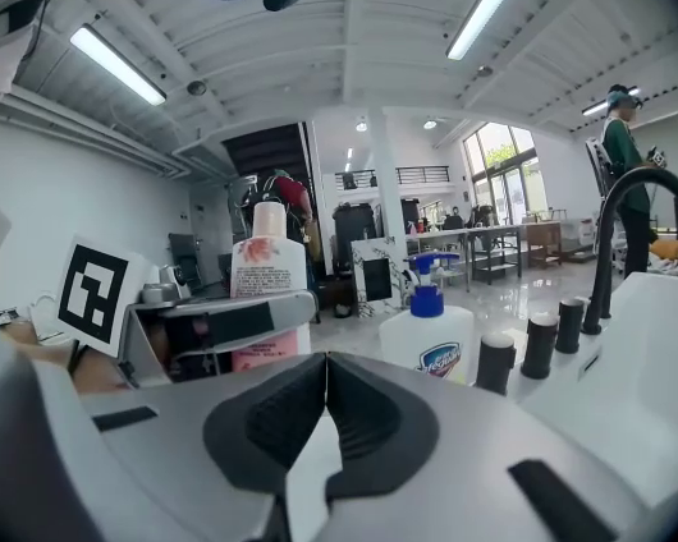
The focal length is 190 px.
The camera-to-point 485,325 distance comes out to 1.5m.
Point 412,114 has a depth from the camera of 2.5m.
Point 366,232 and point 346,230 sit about 0.4m from each other.
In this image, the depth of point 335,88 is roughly 2.1m.
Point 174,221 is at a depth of 3.0m.
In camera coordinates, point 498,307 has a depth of 1.7m.
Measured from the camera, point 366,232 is 2.4m away.
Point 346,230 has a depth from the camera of 2.7m.
